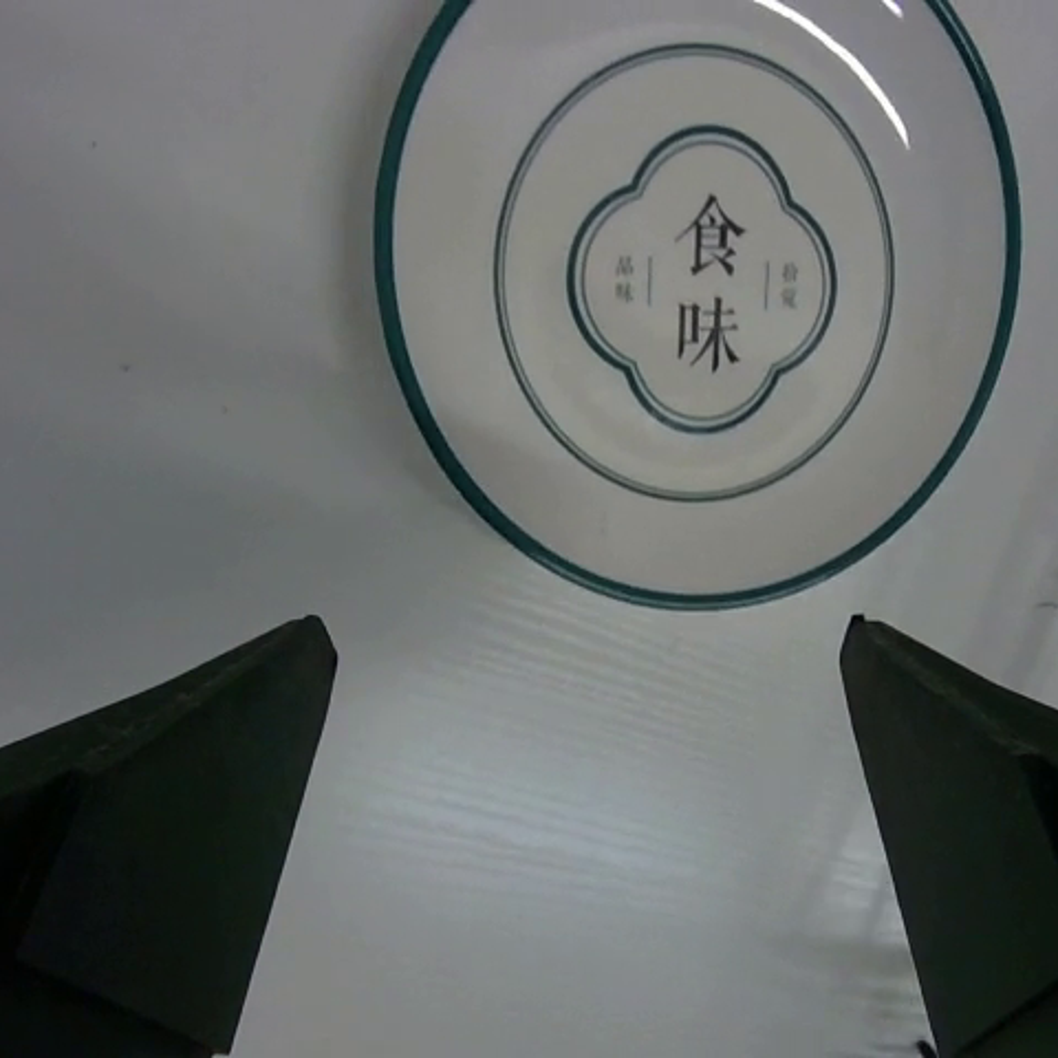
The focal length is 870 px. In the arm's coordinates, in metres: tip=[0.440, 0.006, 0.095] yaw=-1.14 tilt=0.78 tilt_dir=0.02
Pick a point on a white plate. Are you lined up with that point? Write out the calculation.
White plate: pixel (697, 241)
Spot straight below the gripper: (477, 551)
Offset right in the image ≈ 0.060 m
Offset up in the image ≈ 0.079 m
Image right, in the arm's axes = (cos(yaw), sin(yaw)) = (cos(-1.14), sin(-1.14)) = (0.418, -0.909)
Image up, in the arm's axes = (-sin(yaw), cos(yaw)) = (0.909, 0.418)
Move = offset right × image right + offset up × image up = 0.060 × (0.418, -0.909) + 0.079 × (0.909, 0.418) = (0.097, -0.022) m
Goal = tip + move = (0.440, 0.006) + (0.097, -0.022) = (0.537, -0.016) m
Length of the move = √(0.097² + (-0.022)²) = 0.099 m
Lined up (within 0.02 m)? 0.099 ≥ 0.02, so no
